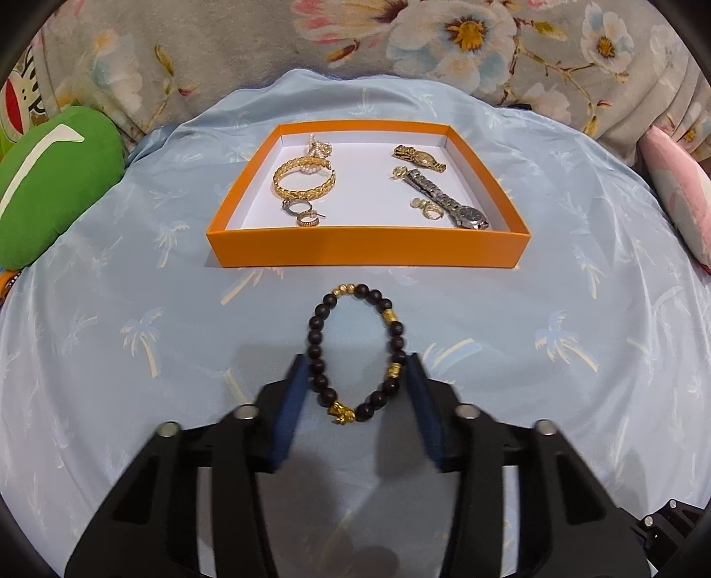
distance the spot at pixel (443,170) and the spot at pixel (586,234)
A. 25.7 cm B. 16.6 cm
B
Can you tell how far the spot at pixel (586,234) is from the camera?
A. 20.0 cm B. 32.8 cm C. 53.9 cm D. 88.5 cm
A
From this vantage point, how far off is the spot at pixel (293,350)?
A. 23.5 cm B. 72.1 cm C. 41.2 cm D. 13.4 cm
D
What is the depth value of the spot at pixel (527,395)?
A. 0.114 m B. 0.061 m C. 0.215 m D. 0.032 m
A
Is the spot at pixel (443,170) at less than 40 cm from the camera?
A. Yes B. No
A
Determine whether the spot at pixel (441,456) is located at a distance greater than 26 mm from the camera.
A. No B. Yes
B
